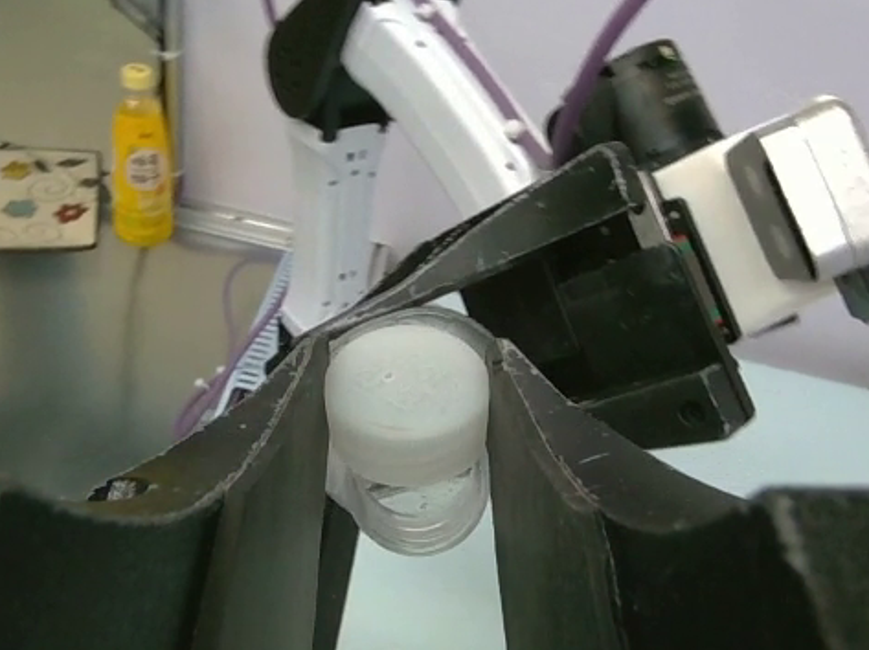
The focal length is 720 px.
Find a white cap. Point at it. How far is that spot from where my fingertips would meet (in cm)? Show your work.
Where the fingertips would meet: pixel (408, 350), depth ≈ 14.9 cm
White cap: pixel (408, 382), depth ≈ 14.3 cm
Ahead = object depth − fingertip depth = 14.3 − 14.9 = -0.6 cm
Right of the fingertips ≈ 0.0 cm
Down from the fingertips ≈ 0.6 cm
Distance = √(ahead² + right² + down²) = √((-0.6)² + 0.0² + 0.6²) = 0.8 cm
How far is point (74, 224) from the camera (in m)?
0.852
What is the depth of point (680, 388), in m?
0.220
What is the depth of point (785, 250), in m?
0.203
